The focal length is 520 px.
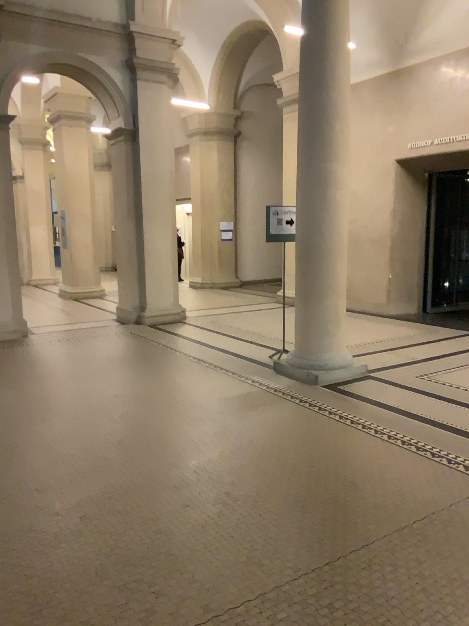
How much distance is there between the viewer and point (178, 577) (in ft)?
7.56

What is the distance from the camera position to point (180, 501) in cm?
293

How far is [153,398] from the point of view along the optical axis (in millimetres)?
4656

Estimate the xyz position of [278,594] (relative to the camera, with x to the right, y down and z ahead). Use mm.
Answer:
(190, 1217, 2195)

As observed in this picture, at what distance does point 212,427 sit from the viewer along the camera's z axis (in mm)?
4012

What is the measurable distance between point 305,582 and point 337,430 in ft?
5.77

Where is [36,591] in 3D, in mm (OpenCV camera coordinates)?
(-846, 1227, 2232)

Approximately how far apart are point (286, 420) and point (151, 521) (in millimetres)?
1674

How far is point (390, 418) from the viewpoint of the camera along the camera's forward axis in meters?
4.18

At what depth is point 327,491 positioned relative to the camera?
119 inches

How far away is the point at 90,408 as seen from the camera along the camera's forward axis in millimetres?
4402

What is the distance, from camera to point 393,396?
4695 millimetres

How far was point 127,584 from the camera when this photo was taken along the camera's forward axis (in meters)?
2.26

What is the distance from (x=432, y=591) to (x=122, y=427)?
2489 mm

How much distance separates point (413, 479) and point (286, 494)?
81cm

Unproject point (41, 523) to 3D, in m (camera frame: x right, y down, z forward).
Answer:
(-1.01, 1.14, 2.73)
